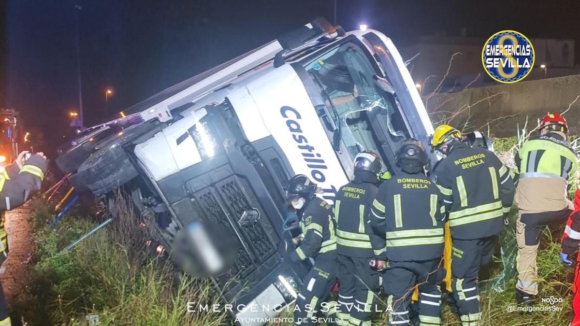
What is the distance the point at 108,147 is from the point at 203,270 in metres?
1.26

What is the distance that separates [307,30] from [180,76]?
23.1m

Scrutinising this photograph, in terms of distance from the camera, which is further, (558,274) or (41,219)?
(41,219)

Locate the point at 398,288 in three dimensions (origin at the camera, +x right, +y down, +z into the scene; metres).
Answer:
(0.82, 0.94, 3.34)

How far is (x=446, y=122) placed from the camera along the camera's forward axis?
7.24m

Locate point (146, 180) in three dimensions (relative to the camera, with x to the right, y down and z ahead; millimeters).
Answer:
(-1116, 135, 3463)

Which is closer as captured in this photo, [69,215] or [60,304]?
[60,304]

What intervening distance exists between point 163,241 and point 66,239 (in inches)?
99.1

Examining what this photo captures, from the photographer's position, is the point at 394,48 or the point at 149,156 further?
the point at 394,48

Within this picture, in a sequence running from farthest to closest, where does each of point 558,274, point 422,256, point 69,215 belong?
point 69,215 → point 558,274 → point 422,256

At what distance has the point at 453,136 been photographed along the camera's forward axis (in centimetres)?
378

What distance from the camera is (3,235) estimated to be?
2895mm

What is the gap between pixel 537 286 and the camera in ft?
12.4

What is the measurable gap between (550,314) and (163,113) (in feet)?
12.1

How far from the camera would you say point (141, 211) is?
3.74m

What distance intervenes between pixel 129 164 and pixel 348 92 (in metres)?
2.25

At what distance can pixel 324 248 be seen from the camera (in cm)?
367

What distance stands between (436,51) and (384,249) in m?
31.0

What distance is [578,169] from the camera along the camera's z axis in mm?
4762

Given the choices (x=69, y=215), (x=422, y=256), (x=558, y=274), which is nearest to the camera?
(x=422, y=256)

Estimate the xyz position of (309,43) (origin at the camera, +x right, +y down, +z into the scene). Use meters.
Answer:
(0.18, -1.12, 4.16)

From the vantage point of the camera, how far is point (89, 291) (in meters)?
3.82

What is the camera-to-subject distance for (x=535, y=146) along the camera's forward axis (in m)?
3.89
